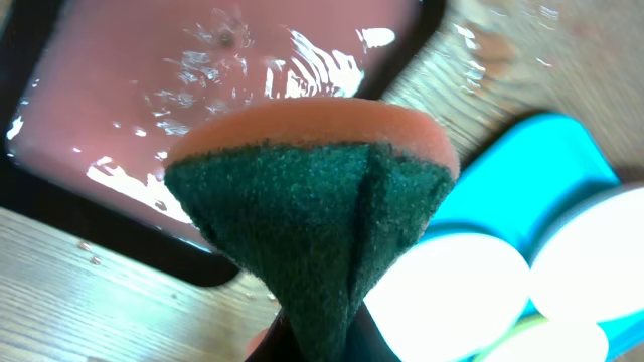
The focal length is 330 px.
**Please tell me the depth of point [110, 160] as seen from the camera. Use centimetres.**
23 centimetres.

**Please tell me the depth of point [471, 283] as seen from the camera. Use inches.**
14 inches.

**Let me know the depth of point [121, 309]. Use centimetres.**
30 centimetres.

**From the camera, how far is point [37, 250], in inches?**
10 inches.

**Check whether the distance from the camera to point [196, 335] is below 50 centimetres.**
Yes.

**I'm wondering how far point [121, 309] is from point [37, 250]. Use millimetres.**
86 millimetres.

